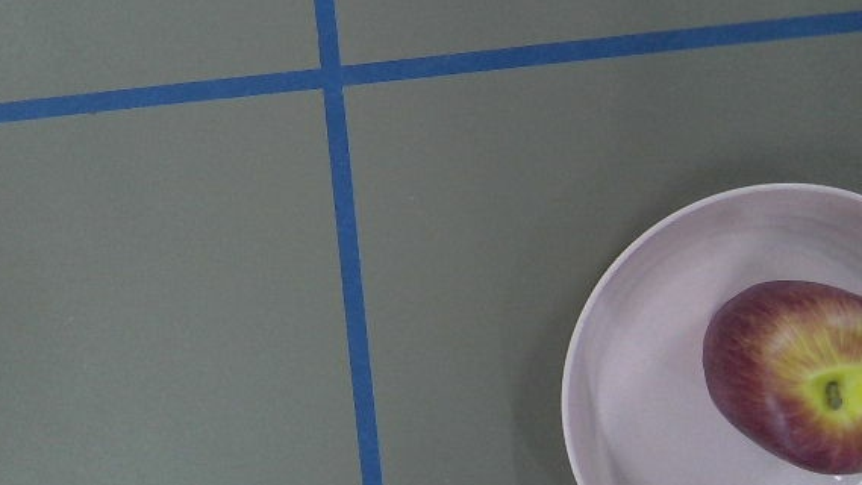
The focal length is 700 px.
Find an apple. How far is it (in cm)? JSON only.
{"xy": [790, 372], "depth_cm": 27.3}
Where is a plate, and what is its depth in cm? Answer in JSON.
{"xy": [635, 425], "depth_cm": 34.2}
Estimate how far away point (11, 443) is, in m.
0.37
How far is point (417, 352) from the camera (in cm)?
35.4
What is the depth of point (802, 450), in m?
0.27
